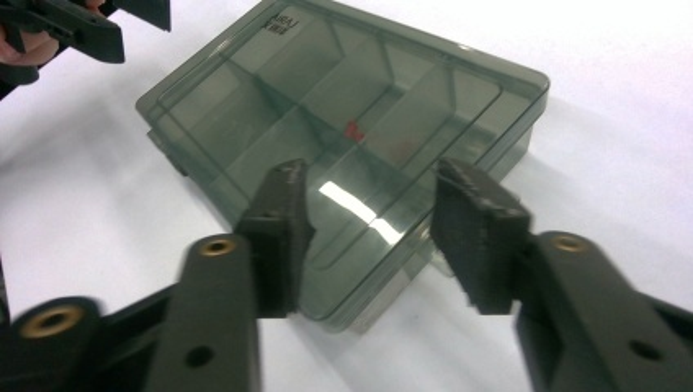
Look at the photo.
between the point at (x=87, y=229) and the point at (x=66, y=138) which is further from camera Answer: The point at (x=66, y=138).
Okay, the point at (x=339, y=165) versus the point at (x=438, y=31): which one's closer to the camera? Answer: Pretty sure it's the point at (x=339, y=165).
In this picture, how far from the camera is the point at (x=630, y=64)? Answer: It's 18.4 cm away.
